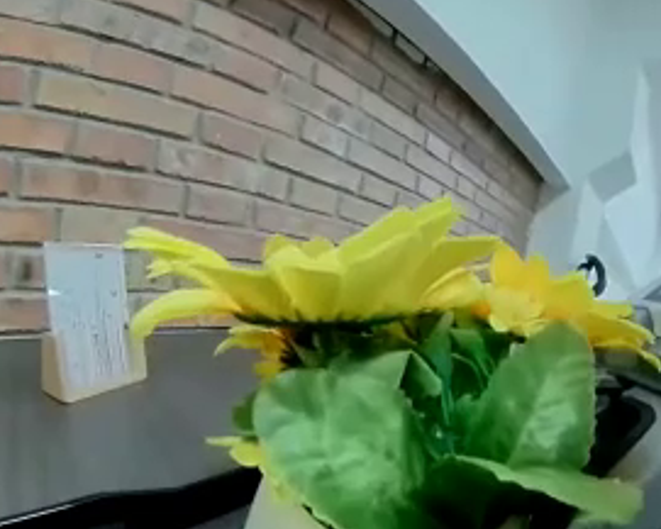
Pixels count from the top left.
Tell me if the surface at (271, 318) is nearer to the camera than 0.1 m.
yes
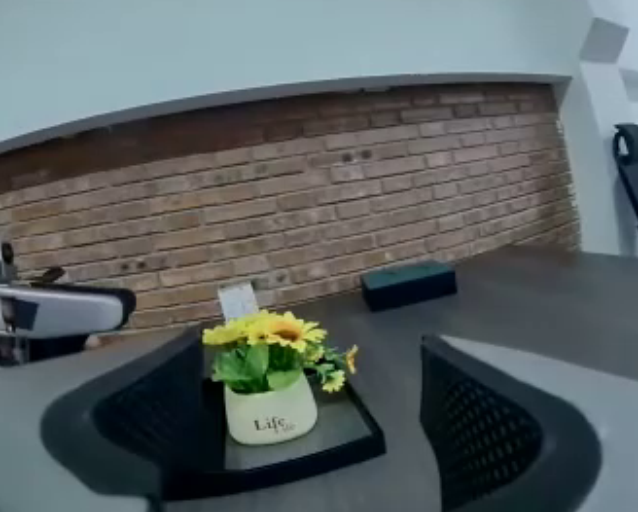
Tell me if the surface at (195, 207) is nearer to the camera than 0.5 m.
no
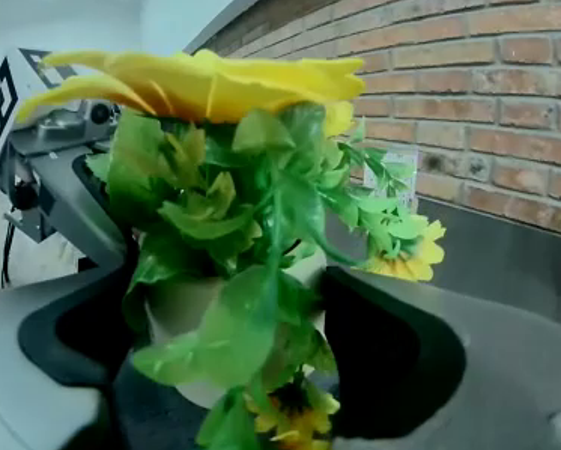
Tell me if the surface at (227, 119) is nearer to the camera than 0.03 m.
no
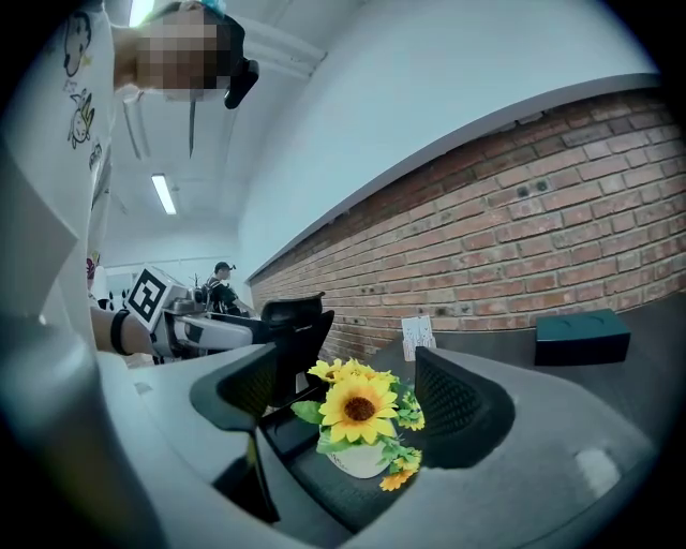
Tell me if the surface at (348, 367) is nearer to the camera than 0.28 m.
yes
